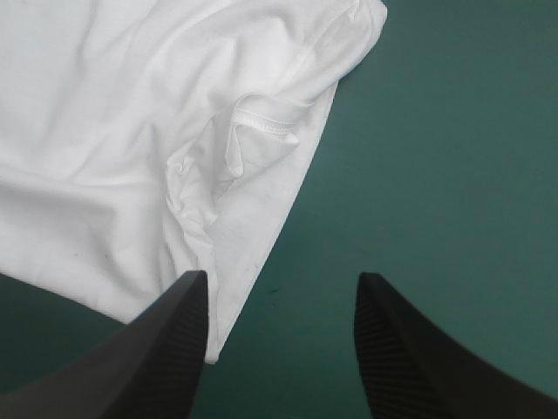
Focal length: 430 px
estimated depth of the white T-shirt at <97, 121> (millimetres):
284
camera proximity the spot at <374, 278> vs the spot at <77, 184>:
spot at <374, 278>
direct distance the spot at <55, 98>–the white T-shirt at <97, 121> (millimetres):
31
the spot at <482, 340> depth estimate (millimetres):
305
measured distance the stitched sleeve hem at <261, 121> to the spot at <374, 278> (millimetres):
174
